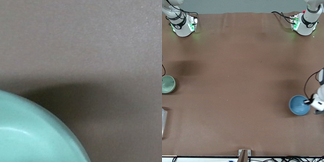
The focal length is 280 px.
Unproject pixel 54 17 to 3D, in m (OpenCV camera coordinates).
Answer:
(-0.016, -0.039, 0.179)

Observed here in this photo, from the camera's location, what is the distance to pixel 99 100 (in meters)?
0.180

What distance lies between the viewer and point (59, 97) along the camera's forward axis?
0.598 ft

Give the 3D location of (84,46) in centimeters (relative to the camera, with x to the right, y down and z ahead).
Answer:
(0.3, -2.2, 17.8)

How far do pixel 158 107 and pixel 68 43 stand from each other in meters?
0.070

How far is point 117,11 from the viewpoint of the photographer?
17.5 centimetres

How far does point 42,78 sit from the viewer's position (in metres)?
0.182

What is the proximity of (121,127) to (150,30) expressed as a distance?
6.5cm

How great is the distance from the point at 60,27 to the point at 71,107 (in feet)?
0.165

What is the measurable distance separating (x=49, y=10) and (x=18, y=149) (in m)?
0.088

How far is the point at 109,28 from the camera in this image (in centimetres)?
17.6

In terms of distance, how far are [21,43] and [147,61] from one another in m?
0.080

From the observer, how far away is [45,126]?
169 millimetres

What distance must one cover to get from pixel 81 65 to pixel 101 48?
1.6 cm

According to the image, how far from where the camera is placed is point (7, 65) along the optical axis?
0.183 metres

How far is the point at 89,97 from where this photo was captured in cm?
18.1

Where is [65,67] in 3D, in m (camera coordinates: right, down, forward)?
(-0.009, -0.008, 0.180)

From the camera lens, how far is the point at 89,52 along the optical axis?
17.8cm
